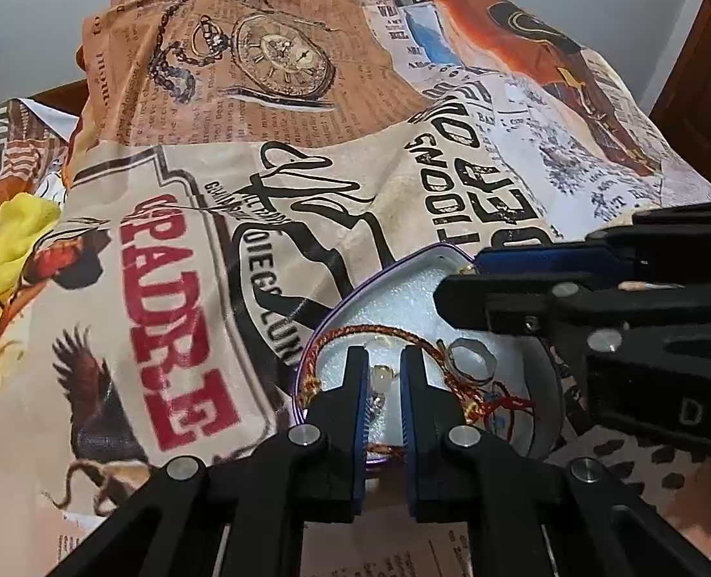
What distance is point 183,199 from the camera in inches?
11.96

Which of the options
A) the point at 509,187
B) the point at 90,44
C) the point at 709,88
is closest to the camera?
the point at 509,187

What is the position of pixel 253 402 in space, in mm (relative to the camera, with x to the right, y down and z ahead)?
(-44, 49, 161)

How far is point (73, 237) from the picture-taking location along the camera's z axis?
17.5 cm

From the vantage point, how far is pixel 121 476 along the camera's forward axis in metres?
0.120

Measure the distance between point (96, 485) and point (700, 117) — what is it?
7.370 feet

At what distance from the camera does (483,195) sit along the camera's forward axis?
23.0cm

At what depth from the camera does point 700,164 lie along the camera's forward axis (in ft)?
4.226

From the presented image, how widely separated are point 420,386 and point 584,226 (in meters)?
0.183

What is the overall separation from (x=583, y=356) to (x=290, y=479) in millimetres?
61

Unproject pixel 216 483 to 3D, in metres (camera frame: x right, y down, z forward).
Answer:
(-0.029, 0.040, 0.070)

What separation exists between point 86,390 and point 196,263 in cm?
8.0

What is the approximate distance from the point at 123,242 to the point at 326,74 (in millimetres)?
330

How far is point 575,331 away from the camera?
0.079m

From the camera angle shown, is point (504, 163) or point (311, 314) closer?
point (311, 314)

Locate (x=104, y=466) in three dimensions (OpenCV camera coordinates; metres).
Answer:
(-0.098, 0.070, 0.120)

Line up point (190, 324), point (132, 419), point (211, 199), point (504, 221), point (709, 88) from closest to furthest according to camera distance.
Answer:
point (132, 419) → point (190, 324) → point (504, 221) → point (211, 199) → point (709, 88)

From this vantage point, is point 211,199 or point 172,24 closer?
point 211,199

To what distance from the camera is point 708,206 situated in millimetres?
99

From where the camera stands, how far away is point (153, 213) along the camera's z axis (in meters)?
0.202

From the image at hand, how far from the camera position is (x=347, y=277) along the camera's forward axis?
0.185 m

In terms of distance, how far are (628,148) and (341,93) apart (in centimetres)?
34.4

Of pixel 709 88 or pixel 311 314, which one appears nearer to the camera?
pixel 311 314
